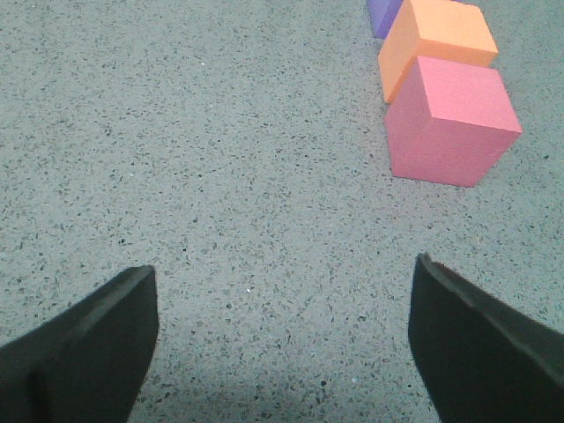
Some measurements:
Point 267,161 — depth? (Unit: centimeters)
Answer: ~28.6 centimeters.
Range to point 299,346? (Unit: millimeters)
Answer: ~219 millimeters.
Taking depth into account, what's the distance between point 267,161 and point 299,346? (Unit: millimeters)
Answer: ~121 millimeters.
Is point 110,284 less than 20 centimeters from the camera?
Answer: Yes.
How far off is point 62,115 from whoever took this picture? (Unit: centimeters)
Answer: ~27.7 centimeters.
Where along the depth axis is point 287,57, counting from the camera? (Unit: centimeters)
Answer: ~35.5 centimeters.
